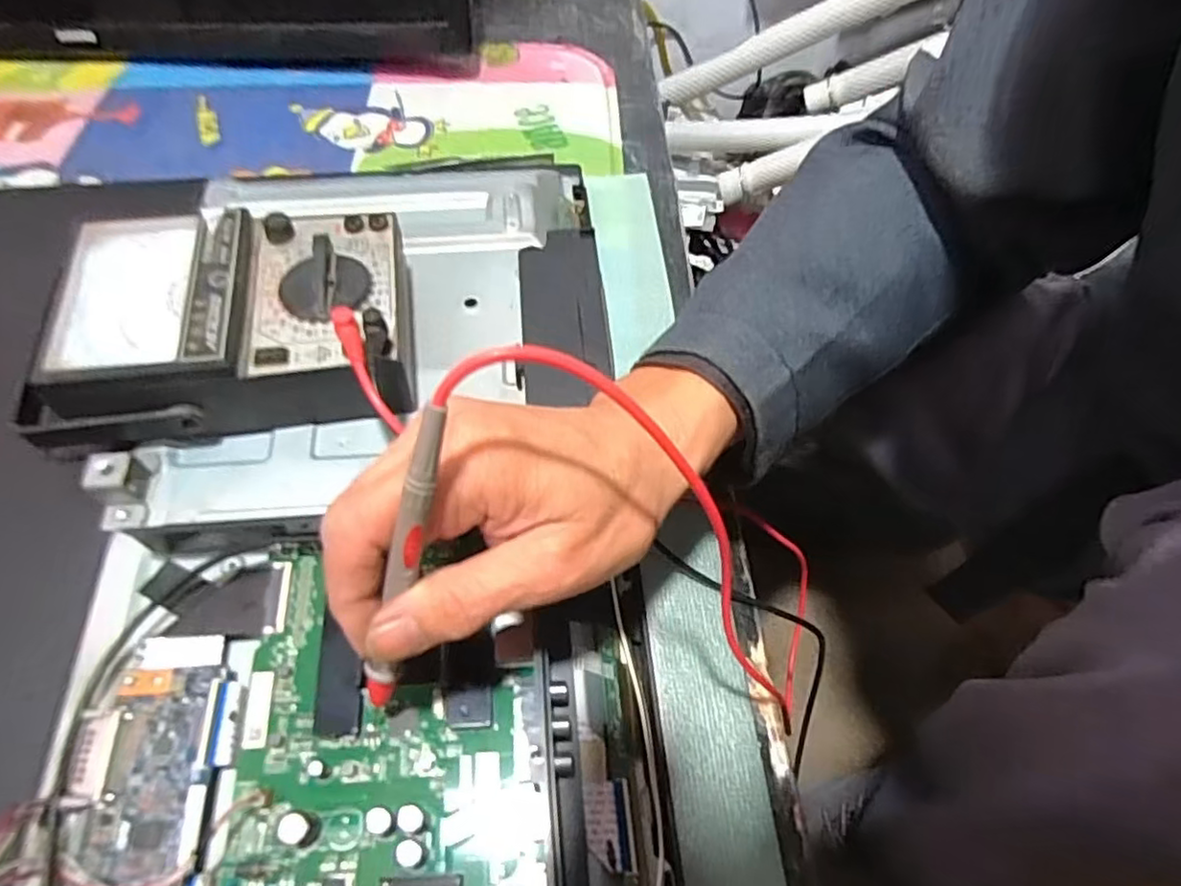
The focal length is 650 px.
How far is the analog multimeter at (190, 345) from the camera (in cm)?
33.5
